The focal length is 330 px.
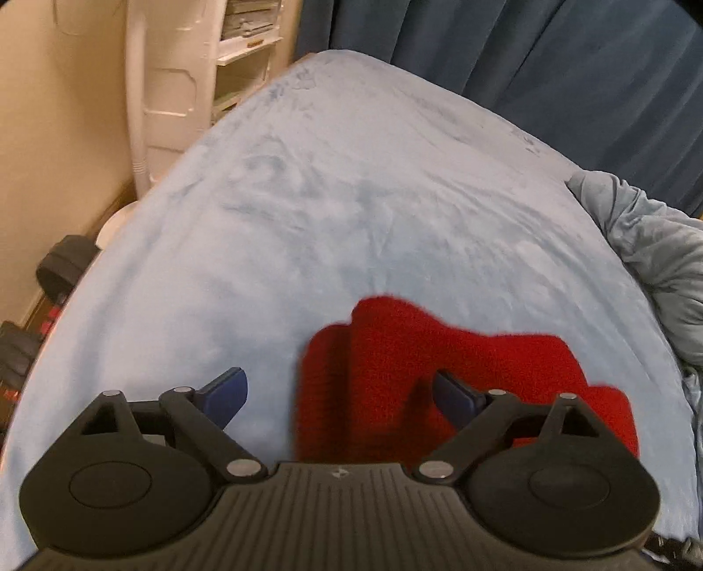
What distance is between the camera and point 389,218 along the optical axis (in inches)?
14.54

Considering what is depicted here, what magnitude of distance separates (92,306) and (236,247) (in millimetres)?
137

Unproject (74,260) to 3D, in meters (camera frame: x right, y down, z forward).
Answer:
(-0.542, -0.068, 0.496)

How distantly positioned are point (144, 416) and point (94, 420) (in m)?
0.017

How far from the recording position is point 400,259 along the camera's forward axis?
0.334m

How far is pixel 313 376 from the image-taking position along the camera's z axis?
0.592 feet

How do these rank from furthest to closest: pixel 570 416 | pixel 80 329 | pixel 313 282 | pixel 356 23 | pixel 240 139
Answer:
pixel 356 23 → pixel 240 139 → pixel 313 282 → pixel 80 329 → pixel 570 416

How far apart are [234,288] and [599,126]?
138.7cm

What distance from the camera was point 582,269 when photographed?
1.570 ft

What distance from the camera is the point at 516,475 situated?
0.175 feet

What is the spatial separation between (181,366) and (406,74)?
1.061m

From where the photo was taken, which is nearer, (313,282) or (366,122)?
(313,282)

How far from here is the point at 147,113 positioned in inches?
25.69

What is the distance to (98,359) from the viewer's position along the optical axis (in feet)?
0.607

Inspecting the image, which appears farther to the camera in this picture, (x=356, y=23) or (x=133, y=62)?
(x=356, y=23)

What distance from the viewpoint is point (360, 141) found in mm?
478

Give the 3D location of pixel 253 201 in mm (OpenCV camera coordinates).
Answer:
(-89, -93, 313)
